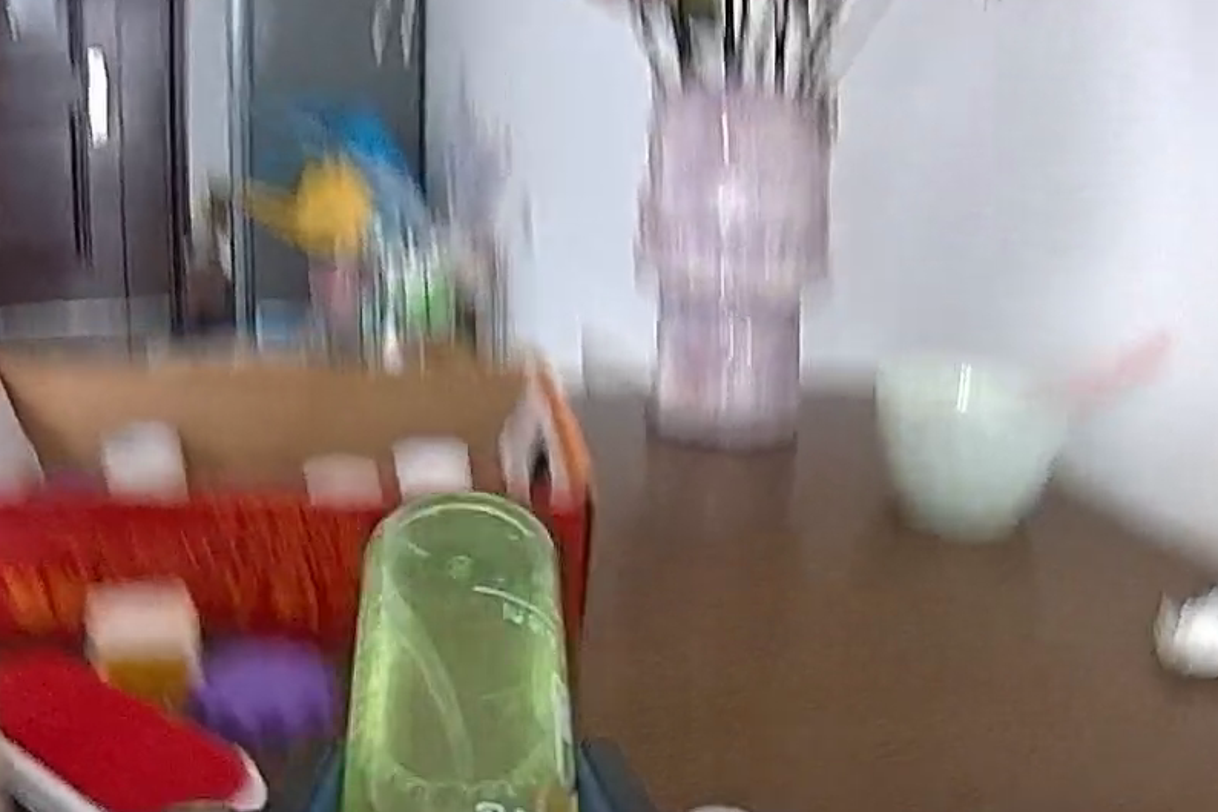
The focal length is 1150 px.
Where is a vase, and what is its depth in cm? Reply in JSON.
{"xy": [732, 243], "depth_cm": 69.7}
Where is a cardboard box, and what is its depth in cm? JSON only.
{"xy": [25, 513], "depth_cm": 42.4}
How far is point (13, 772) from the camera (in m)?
0.327
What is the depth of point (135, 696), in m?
0.394
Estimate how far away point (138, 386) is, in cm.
63.5
